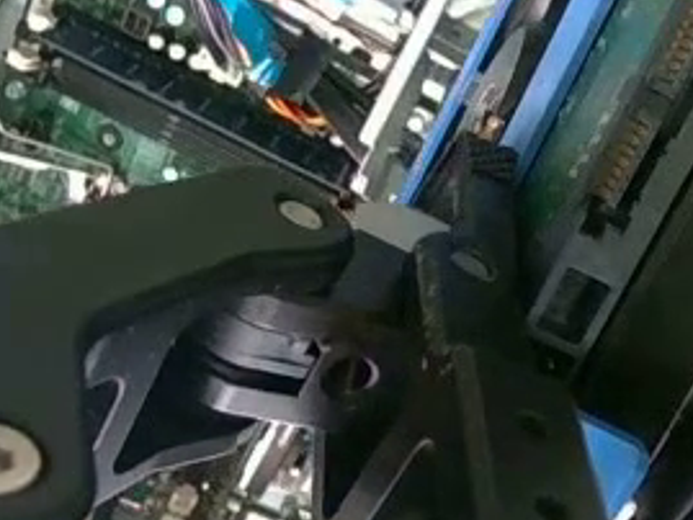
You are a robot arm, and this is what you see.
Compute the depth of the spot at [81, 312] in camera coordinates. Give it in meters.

0.086 metres

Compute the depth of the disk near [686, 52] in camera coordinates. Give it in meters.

0.115 metres

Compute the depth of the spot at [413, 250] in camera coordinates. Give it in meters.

0.122 metres

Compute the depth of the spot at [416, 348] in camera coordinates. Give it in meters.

0.108 metres

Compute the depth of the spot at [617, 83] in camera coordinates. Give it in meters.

0.128 metres

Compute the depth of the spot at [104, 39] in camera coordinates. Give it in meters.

0.434 metres

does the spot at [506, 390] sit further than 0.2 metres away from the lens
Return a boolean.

false

